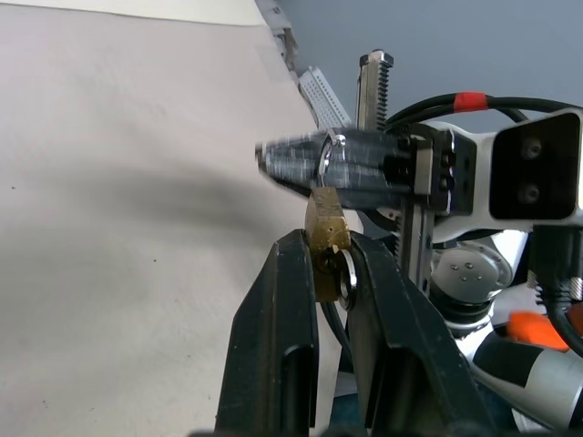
Query: Is the camera more than 0.45 m away from the surface at (98,230)?
A: Yes
B: No
Result: B
Query: From where this photo was taken, how far away is the surface at (191,419)?
A: 0.09 m
B: 0.20 m
C: 0.29 m
D: 0.13 m
Result: B
Query: How far from the camera would you say the surface at (189,141) is?
A: 0.13 m
B: 0.06 m
C: 0.29 m
Result: C
Query: Of the surface at (173,280) and the surface at (190,198), which lies nearer to the camera?
A: the surface at (190,198)
B: the surface at (173,280)
Result: B
Query: How far away does the surface at (260,81) sit from the point where this was shot?
A: 0.69 m
B: 0.34 m
C: 0.48 m
D: 0.99 m
Result: C
Query: Could you work out the distance between the surface at (98,230) and the surface at (244,77)?
A: 0.59 m
B: 0.31 m
C: 1.13 m
Result: B
Query: depth from camera for the surface at (244,77)
A: 0.92 m
B: 0.44 m
Result: B
